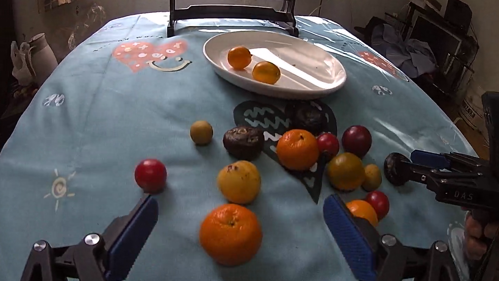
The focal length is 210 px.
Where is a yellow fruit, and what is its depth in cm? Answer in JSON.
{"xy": [239, 181], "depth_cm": 16.7}
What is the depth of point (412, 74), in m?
0.811
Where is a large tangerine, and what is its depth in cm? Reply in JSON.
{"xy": [230, 233], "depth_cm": 13.0}
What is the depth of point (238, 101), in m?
0.291
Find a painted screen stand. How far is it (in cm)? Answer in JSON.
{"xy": [233, 12], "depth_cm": 53.5}
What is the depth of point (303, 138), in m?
0.207
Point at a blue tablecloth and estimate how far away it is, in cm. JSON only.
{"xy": [101, 109], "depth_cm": 24.7}
